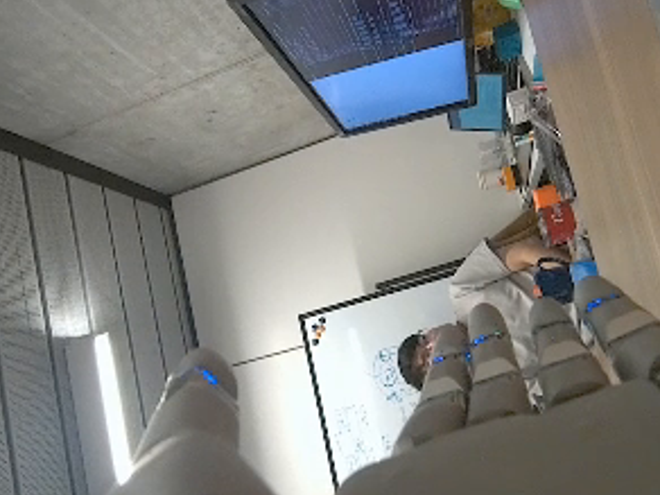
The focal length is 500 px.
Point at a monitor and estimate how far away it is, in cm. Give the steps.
Location: (374, 28)
Endpoints: (280, 65), (466, 7)
Apparent span = √((466 - 280)² + (65 - 7)²) = 195 px
Actual span ≈ 35.7 cm
Distance from the camera = focal length · actual span / apparent span = 500 · 35.7 / 195 = 91.5 cm
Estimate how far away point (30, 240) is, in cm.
174.4
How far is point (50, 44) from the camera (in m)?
1.430
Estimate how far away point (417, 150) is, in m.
2.385
